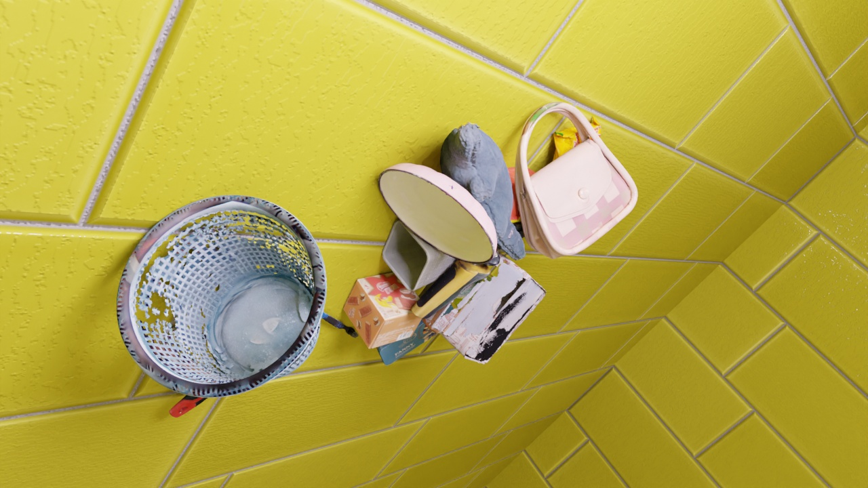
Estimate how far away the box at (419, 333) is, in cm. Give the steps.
Edges: (378, 352), (450, 302)
Real size ~ 17.2 cm
Apparent size = sqrt((450 - 378)**2 + (352 - 302)**2) = 88 px
Focal length ~ 620 px
Distance = focal length * real size / apparent size = 620 * 17.2 / 88 = 121.2 cm
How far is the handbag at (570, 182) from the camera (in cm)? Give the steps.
Edges: (526, 119), (610, 230)
Real size ~ 22.4 cm
Apparent size = sqrt((610 - 526)**2 + (230 - 119)**2) = 139 px
Distance = focal length * real size / apparent size = 620 * 22.4 / 139 = 99.9 cm
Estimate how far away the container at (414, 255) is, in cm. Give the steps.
Edges: (393, 223), (451, 264)
Real size ~ 11.7 cm
Apparent size = sqrt((451 - 393)**2 + (264 - 223)**2) = 71 px
Distance = focal length * real size / apparent size = 620 * 11.7 / 71 = 102.2 cm
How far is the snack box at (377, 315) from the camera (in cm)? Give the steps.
Edges: (347, 317), (416, 295)
Real size ~ 12.3 cm
Apparent size = sqrt((416 - 347)**2 + (317 - 295)**2) = 72 px
Distance = focal length * real size / apparent size = 620 * 12.3 / 72 = 105.9 cm
